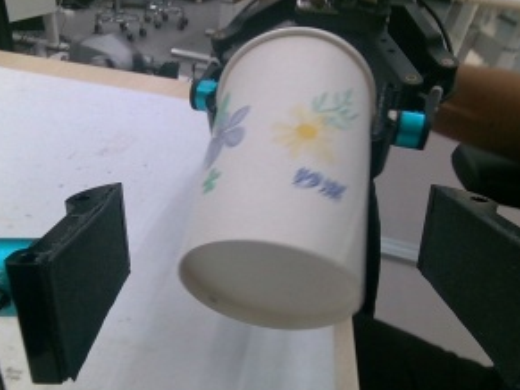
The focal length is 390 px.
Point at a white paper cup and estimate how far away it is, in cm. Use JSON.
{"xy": [272, 260], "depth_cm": 10.2}
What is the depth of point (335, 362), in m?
0.22
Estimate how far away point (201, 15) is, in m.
3.83
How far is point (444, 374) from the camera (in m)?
0.34
